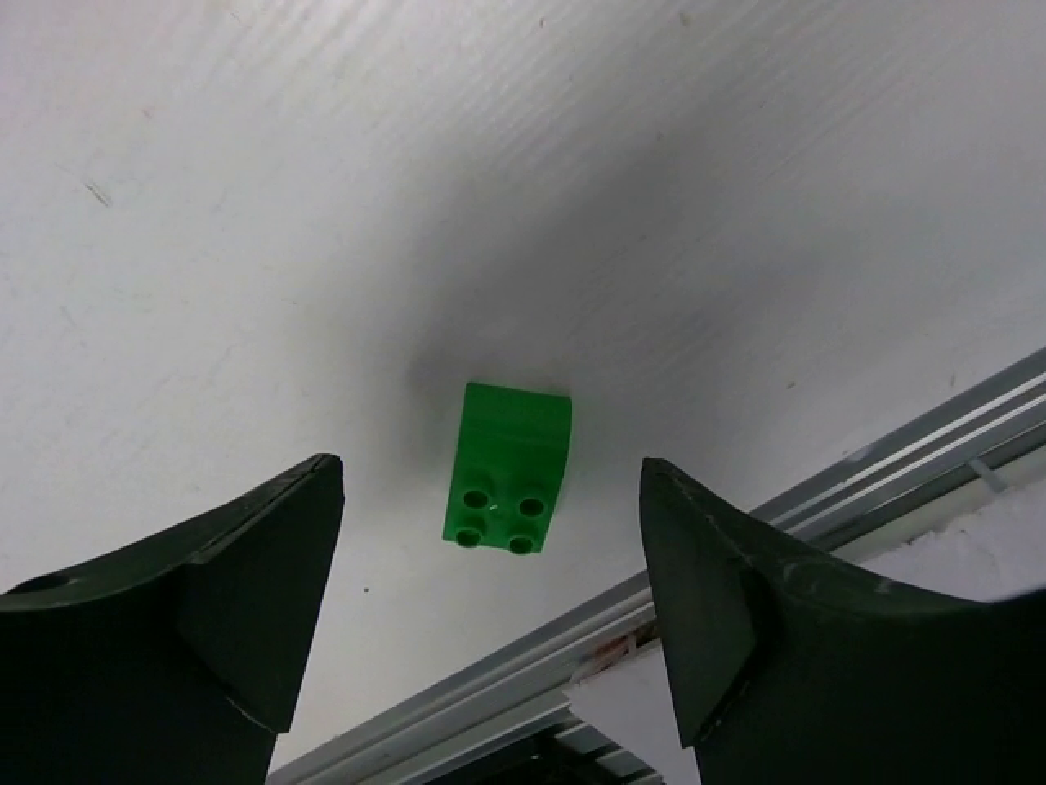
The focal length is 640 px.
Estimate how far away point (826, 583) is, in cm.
7.6
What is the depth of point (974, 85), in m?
0.139
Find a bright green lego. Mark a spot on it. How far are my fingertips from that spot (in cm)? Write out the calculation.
Where the fingertips would meet: at (487, 471), depth: about 14.9 cm
Bright green lego: at (514, 440), depth: about 17.4 cm
Forward = object depth - fingertip depth = 17.4 - 14.9 = 2.5 cm
Right of the fingertips: about 0.6 cm
Down from the fingertips: about -0.5 cm
Total distance = sqrt(forward^2 + right^2 + down^2) = sqrt(2.5^2 + 0.6^2 + (-0.5)^2) = 2.6 cm
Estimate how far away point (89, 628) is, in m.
0.062
